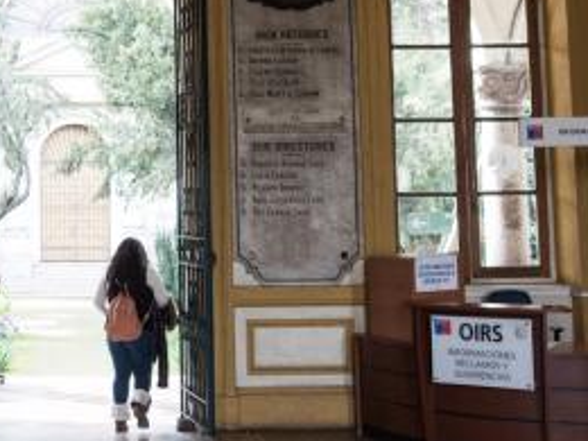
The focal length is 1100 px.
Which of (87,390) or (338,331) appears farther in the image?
(87,390)

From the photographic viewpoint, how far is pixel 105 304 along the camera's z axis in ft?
24.2

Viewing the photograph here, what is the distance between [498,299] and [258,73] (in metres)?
2.10

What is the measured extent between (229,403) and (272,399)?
0.29m

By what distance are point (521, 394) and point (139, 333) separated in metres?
2.37

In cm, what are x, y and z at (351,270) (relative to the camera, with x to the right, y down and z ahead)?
(36, 32, 768)

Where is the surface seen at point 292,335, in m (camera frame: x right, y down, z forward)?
(-0.04, 0.76, 7.61)

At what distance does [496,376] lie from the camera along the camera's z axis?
6804 mm

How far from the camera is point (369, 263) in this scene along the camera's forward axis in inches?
296

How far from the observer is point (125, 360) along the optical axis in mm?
7444

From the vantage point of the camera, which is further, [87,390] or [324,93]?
[87,390]

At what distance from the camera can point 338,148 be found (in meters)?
7.65

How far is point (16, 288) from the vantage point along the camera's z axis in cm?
2196

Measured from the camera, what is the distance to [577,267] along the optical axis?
8005 mm

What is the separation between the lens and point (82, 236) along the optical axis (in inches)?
906

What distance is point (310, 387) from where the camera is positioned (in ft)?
25.1

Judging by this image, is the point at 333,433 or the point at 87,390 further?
the point at 87,390

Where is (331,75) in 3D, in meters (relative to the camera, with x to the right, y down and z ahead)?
(0.24, -0.99, 7.64)

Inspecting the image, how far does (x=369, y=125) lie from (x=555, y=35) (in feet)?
5.07

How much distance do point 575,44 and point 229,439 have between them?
358 centimetres

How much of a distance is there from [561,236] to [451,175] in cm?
84
